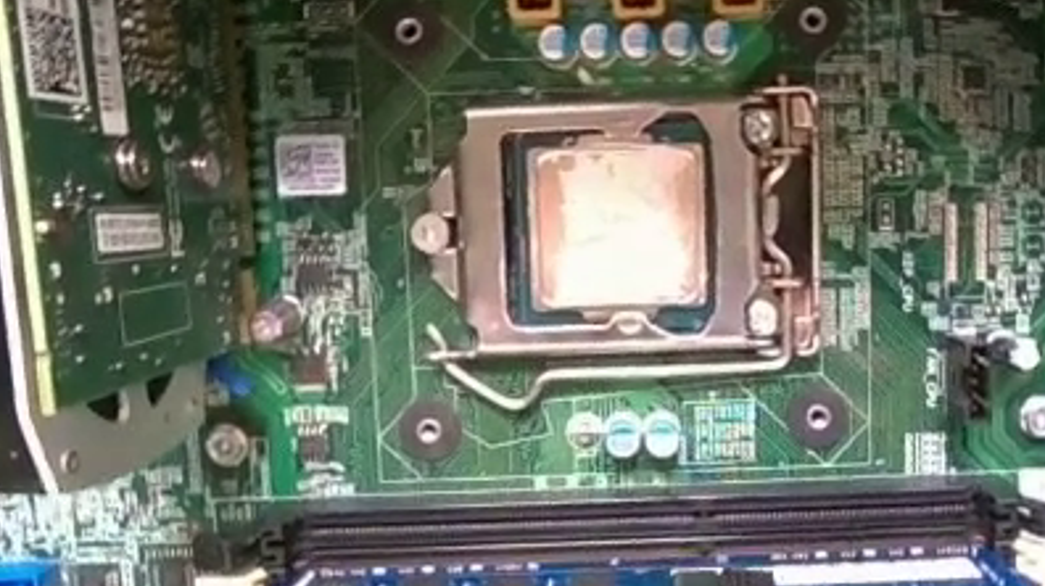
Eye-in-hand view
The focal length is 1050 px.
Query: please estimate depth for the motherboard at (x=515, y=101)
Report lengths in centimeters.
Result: 19.3 cm
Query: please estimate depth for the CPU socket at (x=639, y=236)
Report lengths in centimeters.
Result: 19.3 cm
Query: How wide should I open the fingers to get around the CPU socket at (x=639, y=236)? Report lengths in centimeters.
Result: 5.2 cm
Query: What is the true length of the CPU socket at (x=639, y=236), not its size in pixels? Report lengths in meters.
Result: 0.073 m
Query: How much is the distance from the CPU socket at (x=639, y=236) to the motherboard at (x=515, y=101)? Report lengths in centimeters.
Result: 3.4 cm
